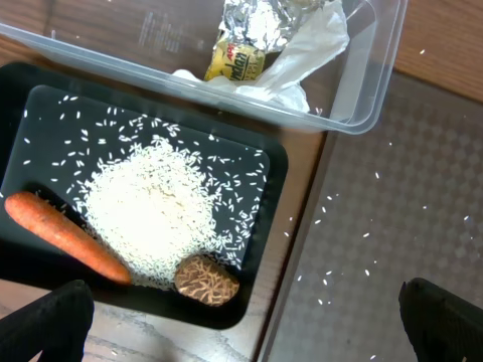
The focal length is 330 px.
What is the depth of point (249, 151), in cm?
34.2
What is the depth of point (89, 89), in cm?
31.7
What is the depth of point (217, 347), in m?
0.347
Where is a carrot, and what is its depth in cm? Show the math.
Pixel: (38, 217)
Endpoints: (7, 197), (130, 278)
Size in pixels = sqrt((130 - 7)^2 + (278 - 197)^2) = 147 px
True size ≈ 13.4 cm
Depth = focal length * true size / size in pixels = 330 * 13.4 / 147 = 30.1 cm
